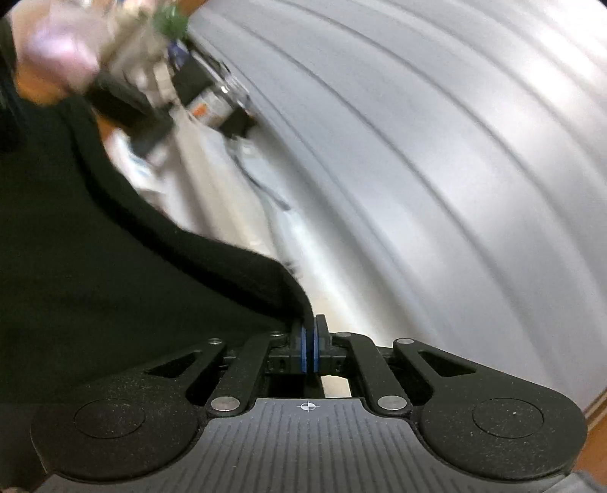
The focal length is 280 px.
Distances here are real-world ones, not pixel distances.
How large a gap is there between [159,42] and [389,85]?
0.457 m

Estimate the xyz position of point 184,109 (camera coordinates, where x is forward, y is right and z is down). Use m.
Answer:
(0.333, -0.176, -0.201)

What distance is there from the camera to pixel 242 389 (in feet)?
0.201

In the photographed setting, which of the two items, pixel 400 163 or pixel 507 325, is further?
pixel 400 163

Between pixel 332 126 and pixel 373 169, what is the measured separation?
0.303 feet

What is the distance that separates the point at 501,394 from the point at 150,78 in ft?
2.156

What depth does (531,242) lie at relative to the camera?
0.254 m

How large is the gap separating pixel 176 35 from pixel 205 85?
0.776 feet

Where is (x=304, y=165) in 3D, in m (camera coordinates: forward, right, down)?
(0.375, -0.007, -0.120)

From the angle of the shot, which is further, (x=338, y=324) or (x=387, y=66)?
(x=387, y=66)

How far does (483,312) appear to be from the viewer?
265 mm

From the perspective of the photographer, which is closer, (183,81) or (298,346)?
(298,346)

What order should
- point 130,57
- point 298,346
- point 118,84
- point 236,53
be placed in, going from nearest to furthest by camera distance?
point 298,346
point 118,84
point 130,57
point 236,53

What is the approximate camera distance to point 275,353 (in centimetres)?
9.2

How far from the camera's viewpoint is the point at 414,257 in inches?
11.94

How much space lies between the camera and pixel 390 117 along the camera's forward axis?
0.342 m

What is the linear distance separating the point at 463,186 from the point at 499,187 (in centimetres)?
4.7

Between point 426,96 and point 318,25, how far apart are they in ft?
0.960

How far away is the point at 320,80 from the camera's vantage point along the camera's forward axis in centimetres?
39.6

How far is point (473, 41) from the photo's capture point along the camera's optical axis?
0.306 metres

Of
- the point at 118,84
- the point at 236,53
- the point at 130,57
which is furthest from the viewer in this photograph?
the point at 236,53

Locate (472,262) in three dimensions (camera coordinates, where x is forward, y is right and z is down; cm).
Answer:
(27.8, 18.0, 1.0)

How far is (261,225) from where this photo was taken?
0.934 feet
